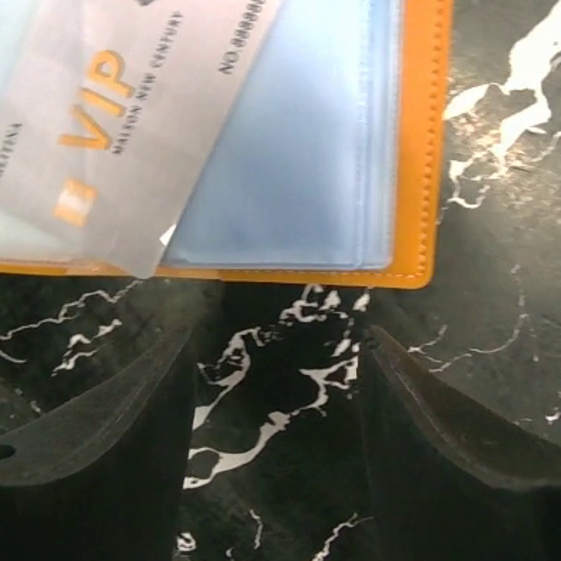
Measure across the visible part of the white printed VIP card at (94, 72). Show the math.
True size ≈ 5.3 cm
Edges: (26, 40), (219, 131)
Apparent size = √((219 − 26)² + (131 − 40)²) = 213 px
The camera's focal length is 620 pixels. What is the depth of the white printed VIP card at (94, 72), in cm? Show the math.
Depth = focal length × true size ÷ apparent size = 620 × 5.3 ÷ 213 = 15.4 cm
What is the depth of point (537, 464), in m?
0.070
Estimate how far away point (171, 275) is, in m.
0.174
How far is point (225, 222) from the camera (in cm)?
16.3
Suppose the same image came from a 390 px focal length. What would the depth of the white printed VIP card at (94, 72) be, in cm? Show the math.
Depth = focal length × true size ÷ apparent size = 390 × 5.3 ÷ 213 = 9.7 cm
